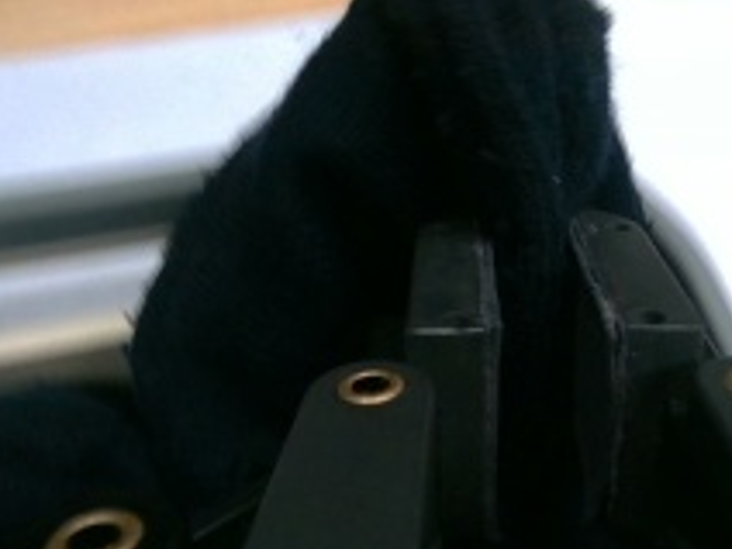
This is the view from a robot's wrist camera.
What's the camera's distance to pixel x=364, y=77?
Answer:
~4.3 inches
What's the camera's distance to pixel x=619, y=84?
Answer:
~9.9 inches
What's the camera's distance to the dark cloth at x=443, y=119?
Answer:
~4.2 inches
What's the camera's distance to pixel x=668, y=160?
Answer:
~9.2 inches
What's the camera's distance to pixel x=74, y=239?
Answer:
~8.8 inches
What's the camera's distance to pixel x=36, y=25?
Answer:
~11.1 inches
